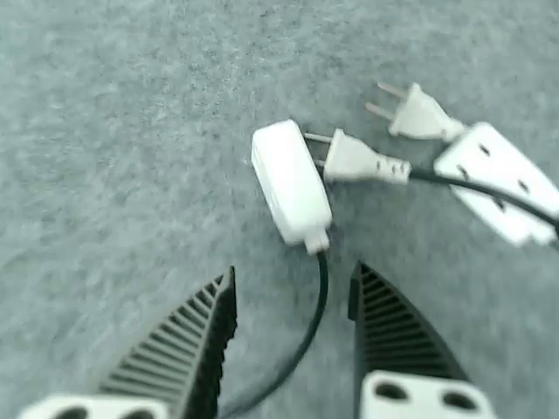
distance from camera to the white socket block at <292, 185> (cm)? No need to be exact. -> The white socket block at <292, 185> sits about 15 cm away.
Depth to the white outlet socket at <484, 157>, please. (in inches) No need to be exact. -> The white outlet socket at <484, 157> sits about 6 in away.
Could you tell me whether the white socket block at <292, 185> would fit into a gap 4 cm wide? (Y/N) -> Y
